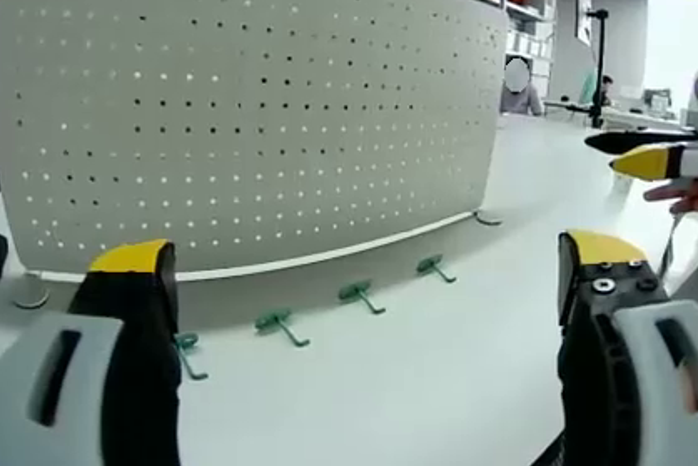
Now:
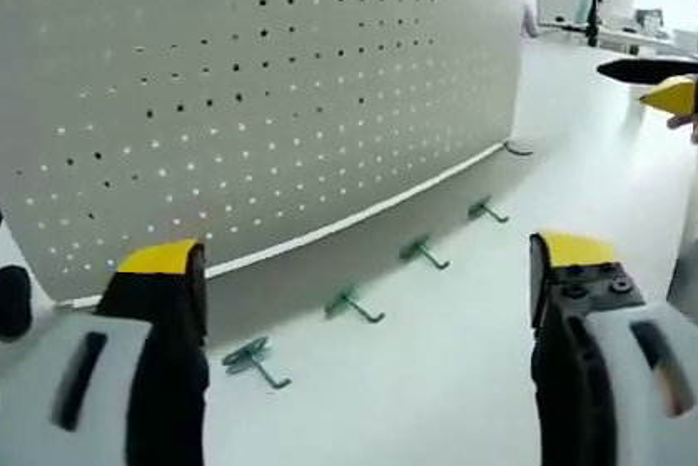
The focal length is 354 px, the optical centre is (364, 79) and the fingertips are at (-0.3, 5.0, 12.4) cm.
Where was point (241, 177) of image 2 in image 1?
[206, 200]
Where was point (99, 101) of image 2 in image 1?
[98, 109]
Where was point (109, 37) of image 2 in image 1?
[118, 60]
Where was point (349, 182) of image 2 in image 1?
[306, 225]
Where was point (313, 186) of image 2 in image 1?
[270, 221]
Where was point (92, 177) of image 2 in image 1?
[81, 170]
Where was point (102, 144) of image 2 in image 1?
[94, 145]
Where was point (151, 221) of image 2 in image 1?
[122, 220]
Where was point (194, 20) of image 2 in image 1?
[193, 60]
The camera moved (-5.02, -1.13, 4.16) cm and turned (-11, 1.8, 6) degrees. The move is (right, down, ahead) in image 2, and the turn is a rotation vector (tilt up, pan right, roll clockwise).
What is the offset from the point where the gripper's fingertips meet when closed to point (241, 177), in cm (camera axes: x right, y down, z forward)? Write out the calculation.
In image 1: (206, 200)
Lens distortion: too large to triangulate
Depth by eye ≈ 29.7 cm
Right of the camera ≈ -11.1 cm
Down from the camera ≈ 8.9 cm
From the fingertips = (right, down, depth) - fingertips = (-11.1, 8.9, 29.7) - (-0.3, 5.0, 12.4) = (-10.8, 3.9, 17.3) cm
Is that point where the fingertips would close? no
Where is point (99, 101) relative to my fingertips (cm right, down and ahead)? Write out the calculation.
In image 1: (98, 109)
Lens distortion: too large to triangulate
Depth by eye ≈ 20.9 cm
Right of the camera ≈ -19.8 cm
Down from the camera ≈ 1.6 cm
From the fingertips = (right, down, depth) - fingertips = (-19.8, 1.6, 20.9) - (-0.3, 5.0, 12.4) = (-19.5, -3.4, 8.5) cm
Is that point where the fingertips would close? no
